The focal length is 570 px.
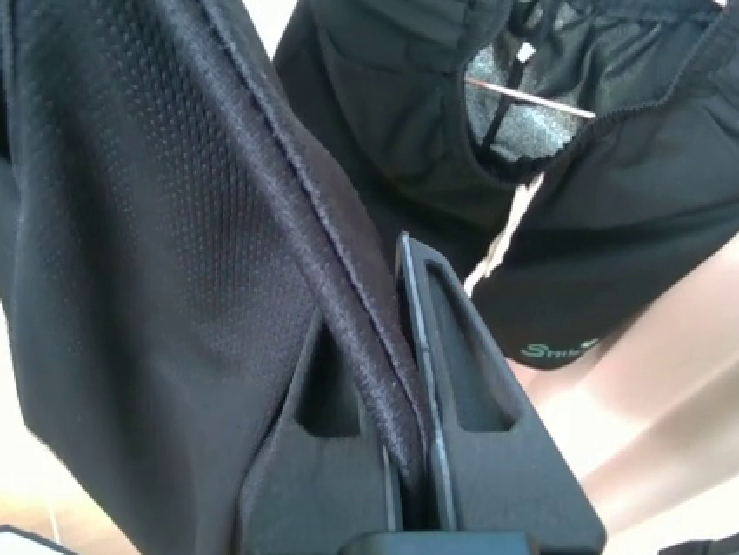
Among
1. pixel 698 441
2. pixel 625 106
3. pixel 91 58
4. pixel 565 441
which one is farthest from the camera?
pixel 565 441

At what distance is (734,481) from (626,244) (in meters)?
0.406

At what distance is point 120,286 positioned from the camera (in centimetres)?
14.6

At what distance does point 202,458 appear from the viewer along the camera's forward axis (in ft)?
0.525

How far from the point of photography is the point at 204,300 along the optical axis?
13.5cm

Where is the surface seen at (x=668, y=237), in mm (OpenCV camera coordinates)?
(262, -36, 505)

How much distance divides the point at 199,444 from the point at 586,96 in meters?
0.443

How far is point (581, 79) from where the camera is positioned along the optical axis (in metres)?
0.473

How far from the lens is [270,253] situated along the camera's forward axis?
0.383 ft

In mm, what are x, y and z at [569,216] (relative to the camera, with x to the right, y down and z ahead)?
(181, -56, 519)

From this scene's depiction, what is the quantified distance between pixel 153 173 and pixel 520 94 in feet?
1.418

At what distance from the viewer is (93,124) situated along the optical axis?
4.63 inches

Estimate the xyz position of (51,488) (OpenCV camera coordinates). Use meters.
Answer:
(-0.596, 0.394, 1.018)

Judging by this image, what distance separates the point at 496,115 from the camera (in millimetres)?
502

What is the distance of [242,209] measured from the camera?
114 millimetres

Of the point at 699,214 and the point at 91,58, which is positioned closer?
the point at 91,58

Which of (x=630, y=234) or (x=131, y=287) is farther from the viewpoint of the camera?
(x=630, y=234)

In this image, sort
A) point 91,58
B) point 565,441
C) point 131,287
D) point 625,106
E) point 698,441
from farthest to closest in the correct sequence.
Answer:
point 565,441 > point 698,441 > point 625,106 > point 131,287 > point 91,58

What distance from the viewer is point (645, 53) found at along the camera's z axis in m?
0.441

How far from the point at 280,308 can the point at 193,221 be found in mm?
27

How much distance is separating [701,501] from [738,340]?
27.7 centimetres

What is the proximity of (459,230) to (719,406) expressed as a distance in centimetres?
38.9
